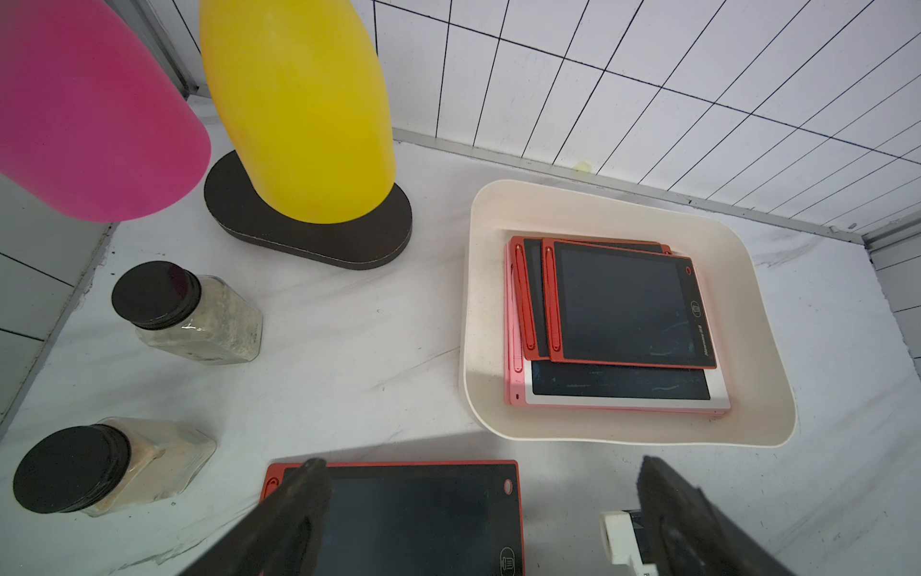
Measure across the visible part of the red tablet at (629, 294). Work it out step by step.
Actual size ~ 14.5 cm
Endpoints: (626, 364), (632, 250)
Size in pixels = sqrt((632 - 626)**2 + (364 - 250)**2) = 114 px
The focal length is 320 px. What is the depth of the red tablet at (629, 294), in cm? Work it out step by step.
Distance = focal length * actual size / size in pixels = 320 * 14.5 / 114 = 40.7 cm
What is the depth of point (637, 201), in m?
0.515
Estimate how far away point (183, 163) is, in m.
0.177
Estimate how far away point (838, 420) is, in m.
0.444
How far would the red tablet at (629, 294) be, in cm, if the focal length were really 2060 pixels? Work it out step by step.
Distance = focal length * actual size / size in pixels = 2060 * 14.5 / 114 = 262.0 cm
